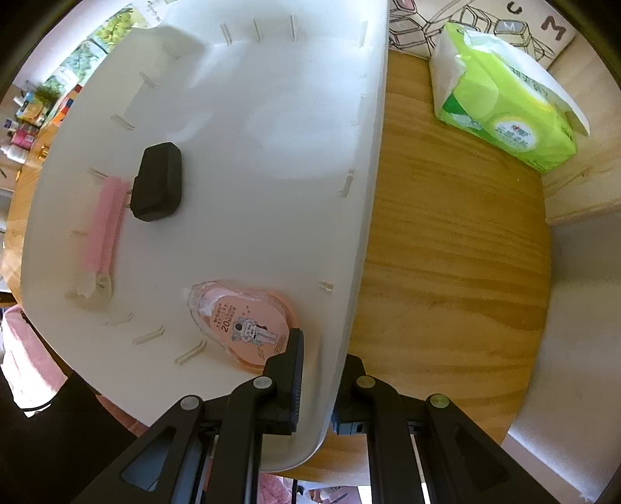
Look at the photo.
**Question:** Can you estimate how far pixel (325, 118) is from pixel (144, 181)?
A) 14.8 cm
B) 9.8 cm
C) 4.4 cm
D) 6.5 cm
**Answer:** A

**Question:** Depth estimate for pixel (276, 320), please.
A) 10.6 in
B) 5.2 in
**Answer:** B

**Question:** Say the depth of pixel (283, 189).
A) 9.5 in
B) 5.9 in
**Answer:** B

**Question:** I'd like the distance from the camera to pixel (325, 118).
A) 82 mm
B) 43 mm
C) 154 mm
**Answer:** C

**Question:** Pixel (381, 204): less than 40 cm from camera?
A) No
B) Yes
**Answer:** B

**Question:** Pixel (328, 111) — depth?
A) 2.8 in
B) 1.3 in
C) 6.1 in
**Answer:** C

